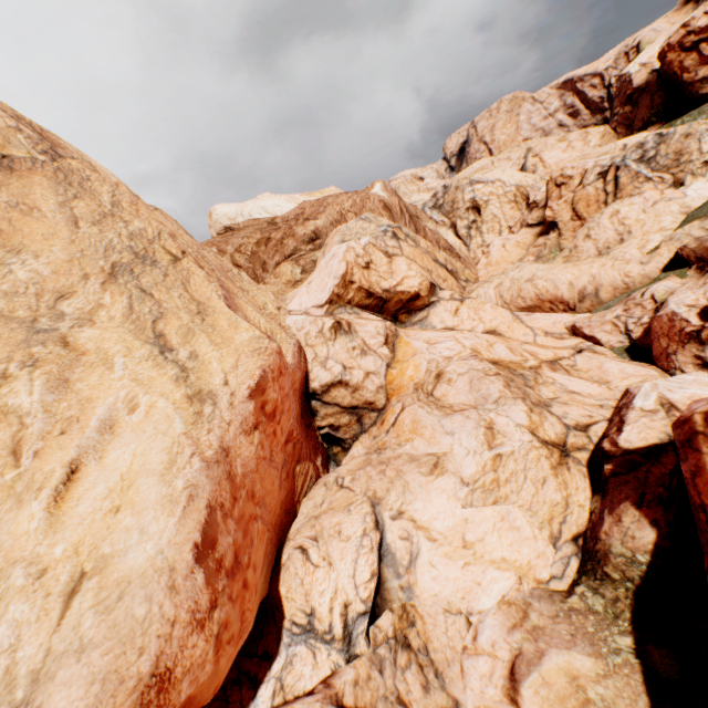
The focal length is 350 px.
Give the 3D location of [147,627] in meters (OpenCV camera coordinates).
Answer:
(-2.47, 3.28, 4.23)

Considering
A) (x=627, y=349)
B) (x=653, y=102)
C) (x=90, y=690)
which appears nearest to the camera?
(x=90, y=690)

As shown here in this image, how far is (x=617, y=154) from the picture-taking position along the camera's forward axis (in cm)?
3044

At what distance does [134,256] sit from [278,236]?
41.6 ft

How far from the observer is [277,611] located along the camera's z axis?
328 inches

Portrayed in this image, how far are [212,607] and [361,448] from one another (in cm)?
838

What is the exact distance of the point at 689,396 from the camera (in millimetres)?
8117

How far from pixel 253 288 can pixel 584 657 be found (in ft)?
46.6

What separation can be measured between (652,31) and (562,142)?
1264 inches

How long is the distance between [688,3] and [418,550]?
103m

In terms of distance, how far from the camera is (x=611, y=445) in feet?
27.0

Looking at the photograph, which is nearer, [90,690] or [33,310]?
[90,690]

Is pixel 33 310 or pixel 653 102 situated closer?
pixel 33 310

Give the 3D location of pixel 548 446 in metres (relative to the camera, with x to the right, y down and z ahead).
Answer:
(4.93, 2.35, 8.99)

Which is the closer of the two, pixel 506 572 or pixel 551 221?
pixel 506 572

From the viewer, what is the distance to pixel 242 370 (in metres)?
7.47

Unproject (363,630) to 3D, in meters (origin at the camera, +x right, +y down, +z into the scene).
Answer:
(0.20, 6.00, 7.69)

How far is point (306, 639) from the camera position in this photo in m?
7.74

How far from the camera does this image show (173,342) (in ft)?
25.2

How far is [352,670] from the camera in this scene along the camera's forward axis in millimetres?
7164

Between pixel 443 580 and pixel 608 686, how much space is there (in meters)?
3.15

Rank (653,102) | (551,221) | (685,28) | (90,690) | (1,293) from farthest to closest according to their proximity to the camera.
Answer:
(653,102) → (685,28) → (551,221) → (1,293) → (90,690)

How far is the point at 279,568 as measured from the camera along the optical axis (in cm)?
856
